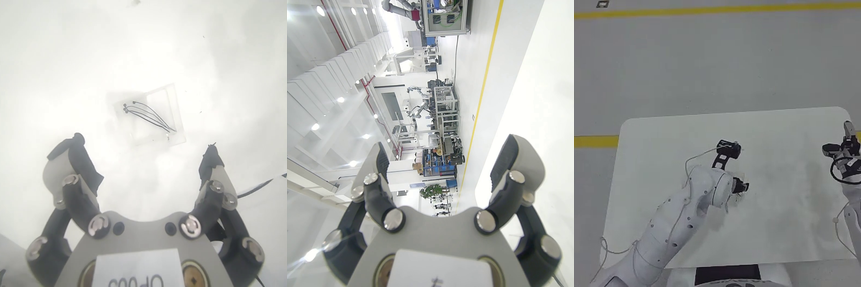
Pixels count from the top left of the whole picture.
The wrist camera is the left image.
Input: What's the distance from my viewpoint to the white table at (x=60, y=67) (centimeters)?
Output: approximately 19.4 cm
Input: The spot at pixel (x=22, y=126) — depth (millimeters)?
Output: approximately 226 mm
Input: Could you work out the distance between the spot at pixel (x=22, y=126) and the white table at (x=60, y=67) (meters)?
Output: approximately 0.129 m
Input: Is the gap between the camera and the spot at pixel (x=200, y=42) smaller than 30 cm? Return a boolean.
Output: true
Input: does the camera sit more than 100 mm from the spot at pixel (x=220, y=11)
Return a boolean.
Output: true
